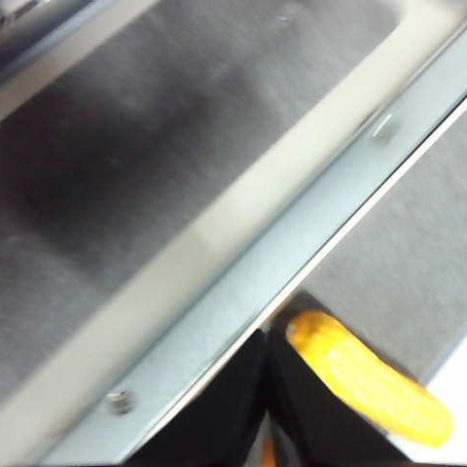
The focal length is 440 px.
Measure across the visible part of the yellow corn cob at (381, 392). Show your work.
Actual size ≈ 12.4 cm
Opposite edges: (290, 321), (444, 441)
Size in pixels = sqrt((444 - 290)^2 + (441 - 321)^2) = 195 px
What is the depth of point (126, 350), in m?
0.244
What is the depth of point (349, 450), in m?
0.067
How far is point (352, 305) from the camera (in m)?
0.287
